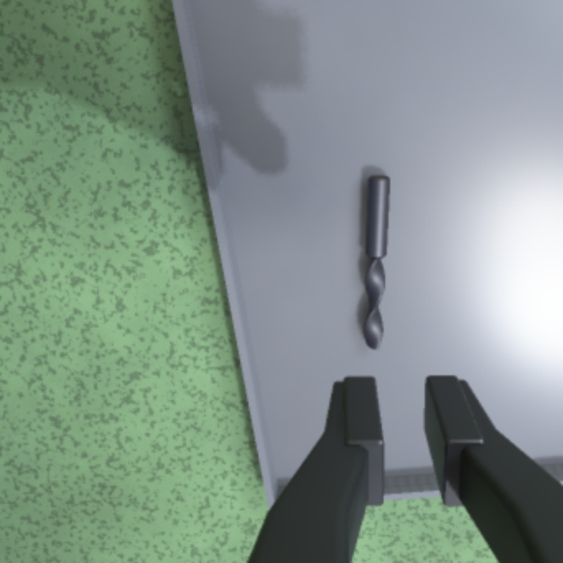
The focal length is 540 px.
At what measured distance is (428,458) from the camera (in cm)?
27.6

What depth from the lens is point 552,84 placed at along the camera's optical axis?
0.690ft

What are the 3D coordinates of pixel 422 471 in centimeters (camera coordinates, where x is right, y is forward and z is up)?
(7.3, 27.9, -9.7)

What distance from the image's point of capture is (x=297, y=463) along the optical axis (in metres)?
0.287

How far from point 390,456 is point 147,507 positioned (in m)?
0.137

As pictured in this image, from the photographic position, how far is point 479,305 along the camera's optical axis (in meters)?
0.246

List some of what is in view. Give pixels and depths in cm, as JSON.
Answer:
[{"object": "tray", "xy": [478, 152], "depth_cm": 22.3}]

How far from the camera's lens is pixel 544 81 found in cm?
21.0

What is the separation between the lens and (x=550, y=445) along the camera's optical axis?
265 mm

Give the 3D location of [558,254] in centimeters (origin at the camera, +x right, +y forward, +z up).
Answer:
(12.5, 23.3, 1.2)

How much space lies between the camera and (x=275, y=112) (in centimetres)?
23.0

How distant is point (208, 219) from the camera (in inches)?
9.98
